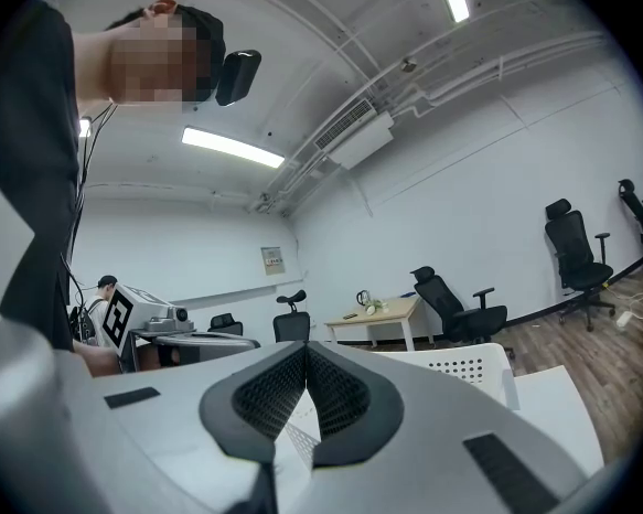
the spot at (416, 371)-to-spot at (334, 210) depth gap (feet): 9.6
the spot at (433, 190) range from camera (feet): 6.3
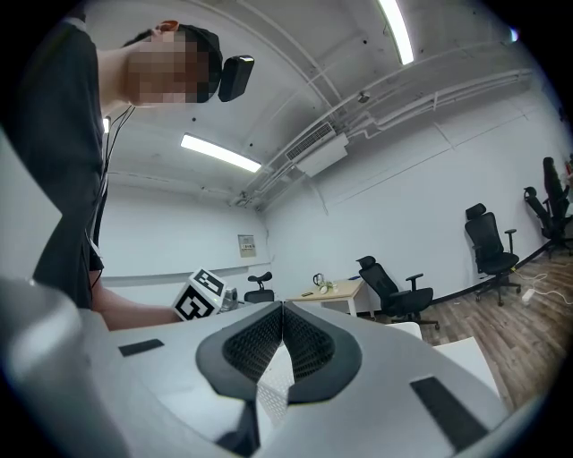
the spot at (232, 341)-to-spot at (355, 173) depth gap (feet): 7.0
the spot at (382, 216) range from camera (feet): 6.3
